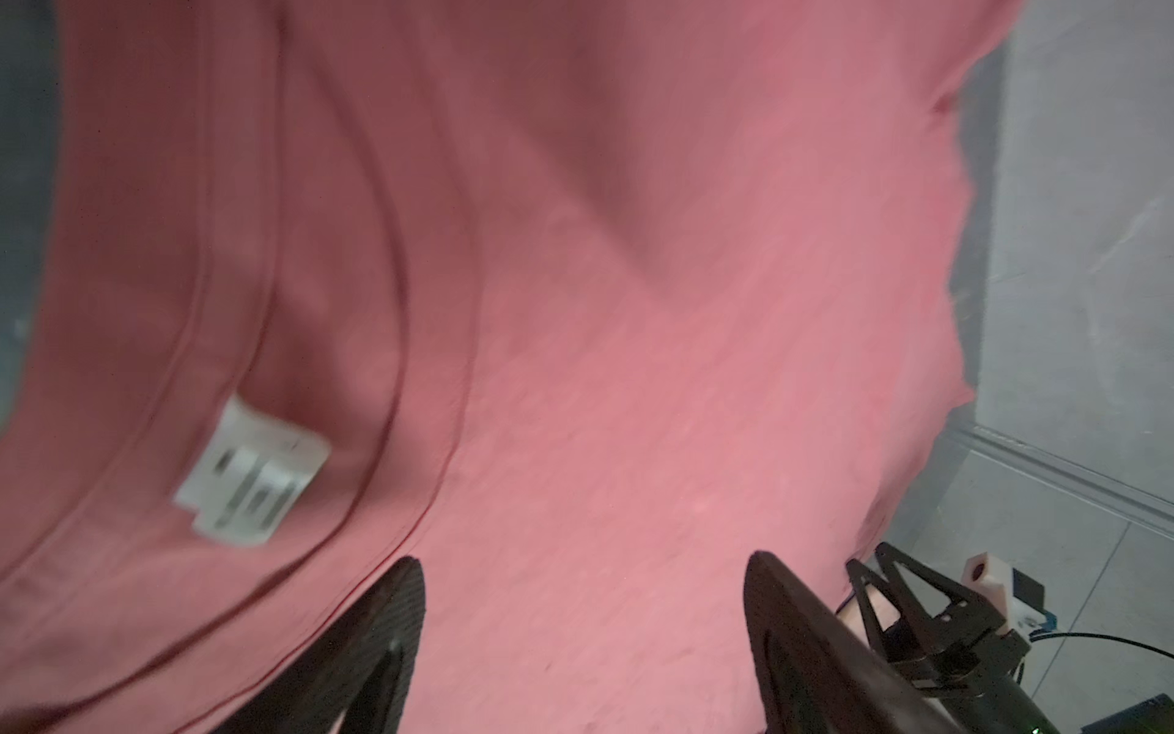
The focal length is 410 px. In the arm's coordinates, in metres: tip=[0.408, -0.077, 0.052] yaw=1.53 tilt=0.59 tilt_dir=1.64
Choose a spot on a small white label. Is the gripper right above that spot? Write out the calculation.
Small white label: pixel (254, 473)
Going straight down, the gripper lands at: (499, 469)
Gap right in the image ≈ -0.056 m
Gap up in the image ≈ 0.024 m
Image right, in the arm's axes = (cos(yaw), sin(yaw)) = (cos(1.53), sin(1.53)) = (0.041, 0.999)
Image up, in the arm's axes = (-sin(yaw), cos(yaw)) = (-0.999, 0.041)
Move = gap right × image right + gap up × image up = -0.056 × (0.041, 0.999) + 0.024 × (-0.999, 0.041) = (-0.026, -0.055) m
New position = tip + move = (0.408, -0.077) + (-0.026, -0.055) = (0.382, -0.132) m
Length of the move = √((-0.026)² + (-0.055)²) = 0.061 m
Lined up (within 0.02 m)? 0.061 ≥ 0.02, so no
